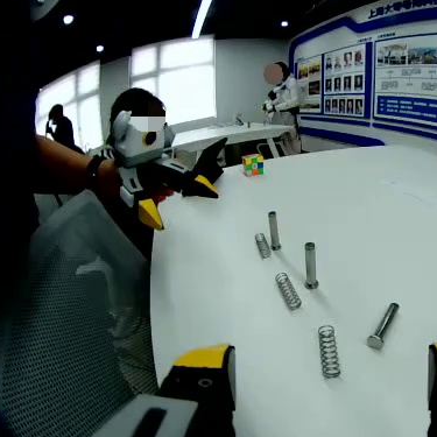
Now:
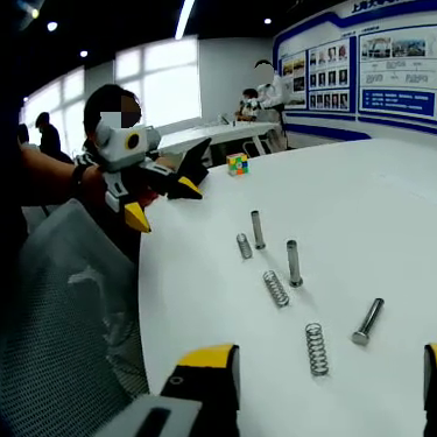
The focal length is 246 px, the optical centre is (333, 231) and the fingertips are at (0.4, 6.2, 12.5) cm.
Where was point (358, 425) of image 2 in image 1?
[367, 428]
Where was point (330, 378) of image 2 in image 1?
[341, 380]
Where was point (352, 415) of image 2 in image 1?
[361, 418]
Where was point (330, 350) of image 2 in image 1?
[342, 352]
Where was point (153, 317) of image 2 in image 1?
[162, 314]
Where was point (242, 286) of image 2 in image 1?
[255, 286]
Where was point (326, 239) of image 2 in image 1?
[342, 243]
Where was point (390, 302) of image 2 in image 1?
[404, 306]
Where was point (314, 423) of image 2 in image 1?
[322, 425]
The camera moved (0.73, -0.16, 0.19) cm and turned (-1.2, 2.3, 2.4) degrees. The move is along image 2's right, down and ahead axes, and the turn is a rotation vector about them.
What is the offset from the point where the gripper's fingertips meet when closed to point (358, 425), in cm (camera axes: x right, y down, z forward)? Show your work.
Match in image 1: (367, 428)
Lens distortion: too large to triangulate
Depth by eye ≈ 14.4 cm
Right of the camera ≈ 1.9 cm
Down from the camera ≈ 14.9 cm
From the fingertips = (right, down, depth) - fingertips = (1.9, 14.9, 14.4) - (0.4, 6.2, 12.5) = (1.5, 8.7, 1.9) cm
Between the fingers? no
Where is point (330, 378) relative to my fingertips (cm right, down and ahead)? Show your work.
Match in image 1: (341, 380)
Lens distortion: too large to triangulate
Depth by eye ≈ 18.5 cm
Right of the camera ≈ -0.2 cm
Down from the camera ≈ 12.7 cm
From the fingertips = (right, down, depth) - fingertips = (-0.2, 12.7, 18.5) - (0.4, 6.2, 12.5) = (-0.6, 6.5, 6.0) cm
Between the fingers? no
